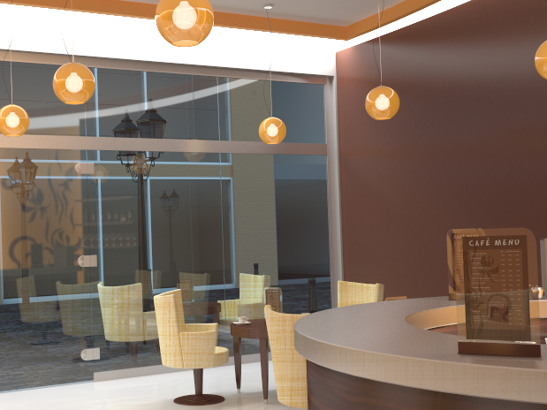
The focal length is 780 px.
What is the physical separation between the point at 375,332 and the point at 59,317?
18.2ft

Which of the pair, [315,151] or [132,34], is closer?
[132,34]

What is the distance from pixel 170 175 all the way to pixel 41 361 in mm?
2494

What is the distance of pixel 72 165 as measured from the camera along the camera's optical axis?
27.1 feet

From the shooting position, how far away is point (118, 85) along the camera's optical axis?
8.58 metres

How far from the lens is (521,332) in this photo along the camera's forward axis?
2.59m

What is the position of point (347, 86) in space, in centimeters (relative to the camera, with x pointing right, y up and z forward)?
(92, 148, 988)

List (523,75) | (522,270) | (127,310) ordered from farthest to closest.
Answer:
(127,310) > (523,75) > (522,270)

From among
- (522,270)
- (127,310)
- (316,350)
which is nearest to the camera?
(522,270)

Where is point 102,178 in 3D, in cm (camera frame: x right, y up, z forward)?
(-186, 28, 842)

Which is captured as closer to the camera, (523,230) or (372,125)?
(523,230)

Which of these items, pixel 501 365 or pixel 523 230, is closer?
pixel 501 365

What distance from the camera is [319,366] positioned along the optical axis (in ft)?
10.6

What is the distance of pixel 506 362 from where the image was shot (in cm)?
247

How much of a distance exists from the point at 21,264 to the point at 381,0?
4.74 meters

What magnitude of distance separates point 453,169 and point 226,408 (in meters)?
3.47

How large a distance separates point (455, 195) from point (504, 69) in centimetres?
138

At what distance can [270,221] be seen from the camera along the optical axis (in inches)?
376

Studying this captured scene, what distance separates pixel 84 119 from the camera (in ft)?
27.4

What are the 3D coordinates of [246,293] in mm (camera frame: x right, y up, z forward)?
(-317, -1058, 9318)

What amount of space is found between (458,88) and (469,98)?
0.21m

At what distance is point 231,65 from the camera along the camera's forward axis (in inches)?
364

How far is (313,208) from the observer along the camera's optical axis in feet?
32.5
